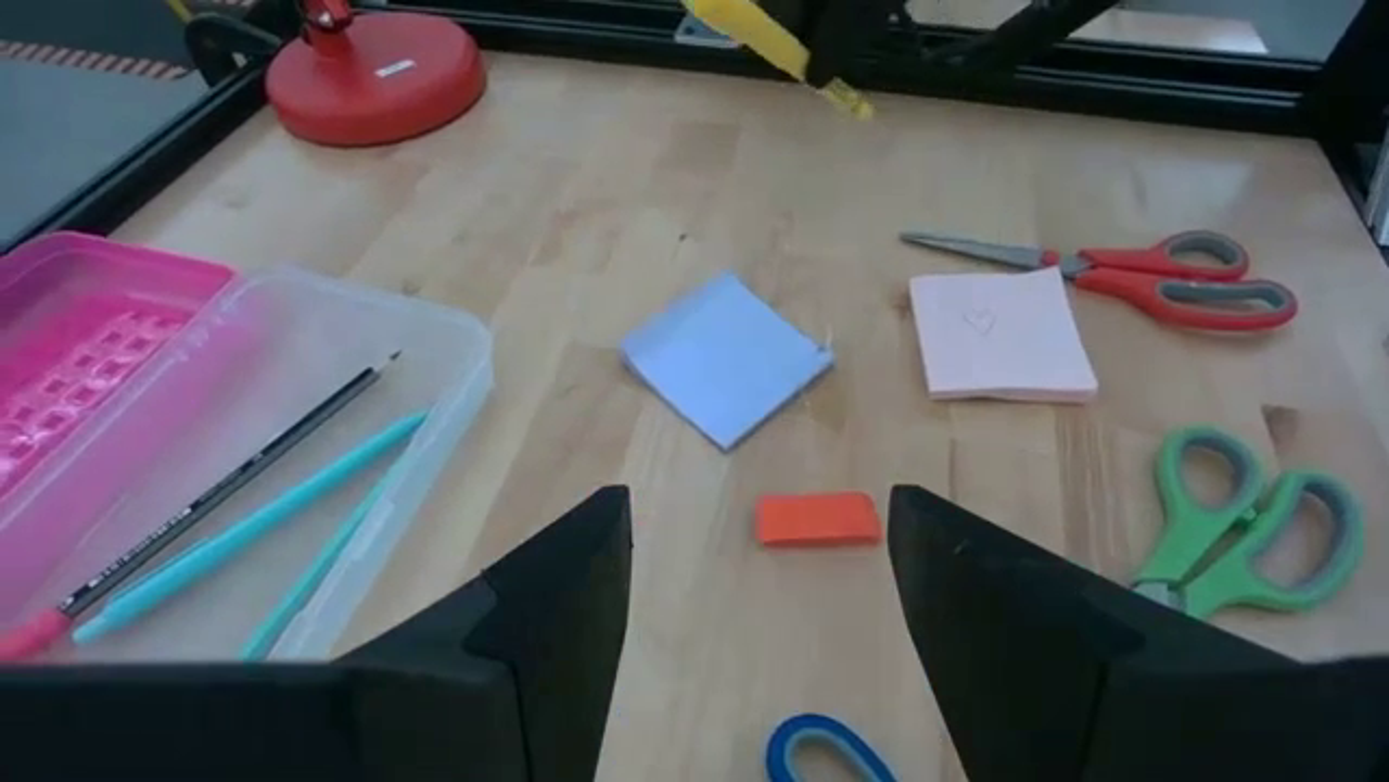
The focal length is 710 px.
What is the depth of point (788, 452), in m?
0.312
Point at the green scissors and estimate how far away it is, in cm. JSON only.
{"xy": [1227, 585], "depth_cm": 26.2}
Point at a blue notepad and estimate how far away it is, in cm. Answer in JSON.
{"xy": [721, 357], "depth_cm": 34.0}
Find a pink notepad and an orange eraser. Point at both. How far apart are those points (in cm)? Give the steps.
Pink notepad: pixel (995, 324), depth: about 34.2 cm
Orange eraser: pixel (804, 520), depth: about 28.4 cm
Offset across the image: about 13.3 cm
Depth offset = 34.2 - 28.4 = 5.8 cm
Total distance = sqrt(offset across the image^2 + depth offset^2) = sqrt(13.3^2 + 5.8^2) = 14.5 cm
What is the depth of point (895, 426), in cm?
32.0
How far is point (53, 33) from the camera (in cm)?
244.5
